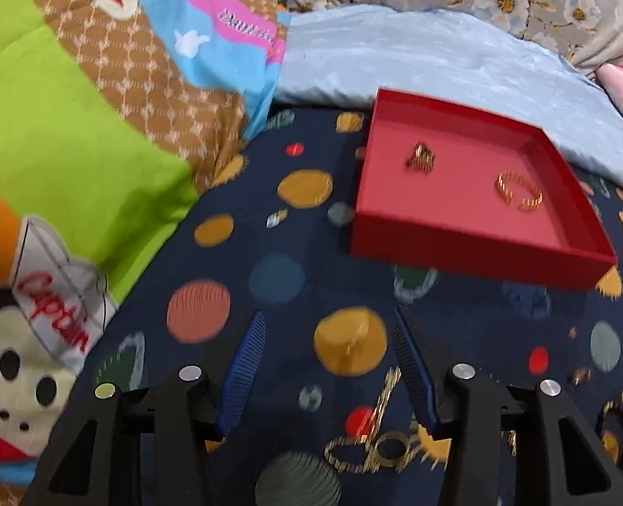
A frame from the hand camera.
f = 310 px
whether the spot at pixel (276, 295) is farther from the viewer than the spot at pixel (509, 129)
(yes/no)
No.
Please determine whether the spot at pixel (332, 230) is closer to the camera than the spot at pixel (299, 127). (yes/no)
Yes.
Please tell me whether the spot at pixel (438, 409) or the spot at pixel (321, 232) is farther from the camera.
The spot at pixel (321, 232).
what is distance of the spot at pixel (206, 98) to the camera
33.6 centimeters.
The spot at pixel (509, 129) from the spot at pixel (332, 230), distance?
30.0 centimeters.
